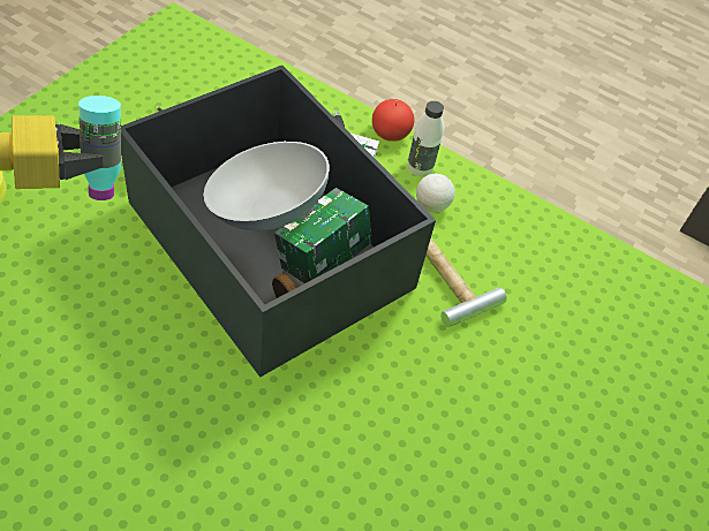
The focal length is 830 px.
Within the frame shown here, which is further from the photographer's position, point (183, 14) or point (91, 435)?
point (183, 14)

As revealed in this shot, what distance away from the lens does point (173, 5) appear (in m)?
1.72

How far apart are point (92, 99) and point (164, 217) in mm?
322

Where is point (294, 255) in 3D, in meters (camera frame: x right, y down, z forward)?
(-0.087, -0.015, 1.199)

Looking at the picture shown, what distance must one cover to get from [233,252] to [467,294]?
1.253 ft

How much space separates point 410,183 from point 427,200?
0.09 m

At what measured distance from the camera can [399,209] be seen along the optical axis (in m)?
1.26

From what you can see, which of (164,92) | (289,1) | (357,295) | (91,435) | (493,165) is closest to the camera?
(91,435)

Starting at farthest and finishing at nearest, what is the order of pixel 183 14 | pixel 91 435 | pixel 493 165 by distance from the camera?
pixel 493 165
pixel 183 14
pixel 91 435

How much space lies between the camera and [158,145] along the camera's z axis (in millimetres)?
1322

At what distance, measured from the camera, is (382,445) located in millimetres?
1167

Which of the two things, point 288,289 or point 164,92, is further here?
point 164,92

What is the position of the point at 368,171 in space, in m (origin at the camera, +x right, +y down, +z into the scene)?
(0.022, -0.147, 1.288)

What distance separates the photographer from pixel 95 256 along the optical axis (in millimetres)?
1311

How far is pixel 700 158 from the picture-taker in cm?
258.0

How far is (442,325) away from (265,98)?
0.48 m

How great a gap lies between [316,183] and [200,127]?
24.0 cm

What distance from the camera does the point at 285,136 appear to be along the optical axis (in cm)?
147.1

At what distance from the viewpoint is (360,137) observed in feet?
4.93

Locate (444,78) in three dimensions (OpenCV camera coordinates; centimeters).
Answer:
(29.1, -60.4, 267.7)

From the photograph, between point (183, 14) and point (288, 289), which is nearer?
point (288, 289)

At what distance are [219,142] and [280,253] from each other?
288mm

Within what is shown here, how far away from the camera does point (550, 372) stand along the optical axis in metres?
1.27
